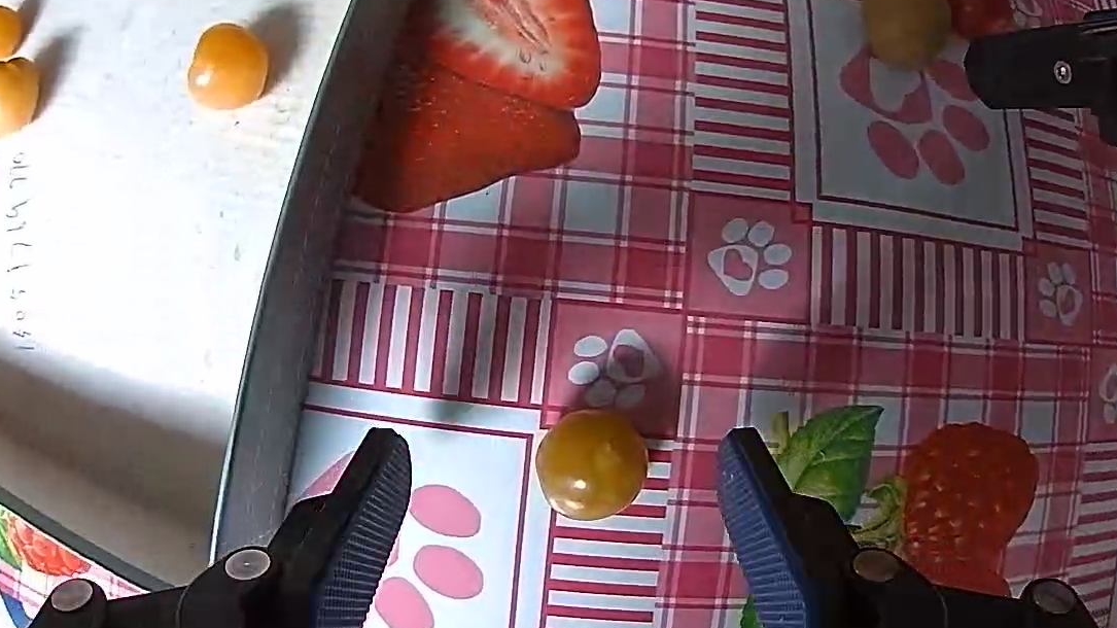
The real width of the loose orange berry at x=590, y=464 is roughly 23 mm.
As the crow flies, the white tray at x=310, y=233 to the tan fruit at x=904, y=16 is 146 mm.
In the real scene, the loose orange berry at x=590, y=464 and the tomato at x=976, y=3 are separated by 155 mm, point to point.
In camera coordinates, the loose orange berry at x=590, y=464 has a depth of 118 mm.
